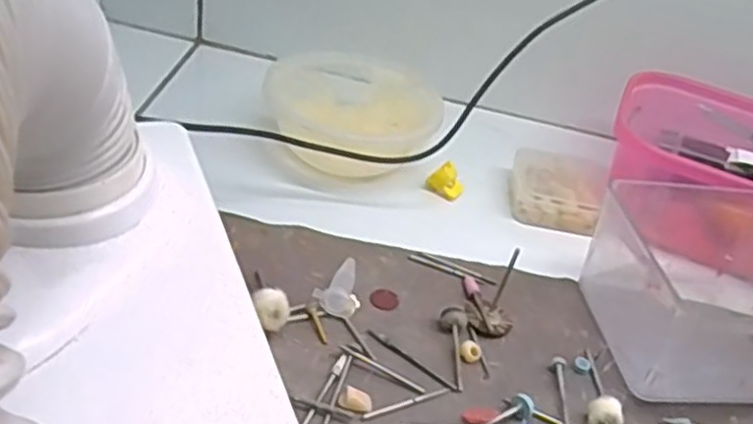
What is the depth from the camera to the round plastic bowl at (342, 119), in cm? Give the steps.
Edges: (261, 88), (443, 125)
True size across the view ≈ 11.0 cm
Apparent size = √((443 - 261)² + (125 - 88)²) = 186 px
Focal length ≈ 750 px
Distance = focal length · true size / apparent size = 750 · 11.0 / 186 = 44.4 cm
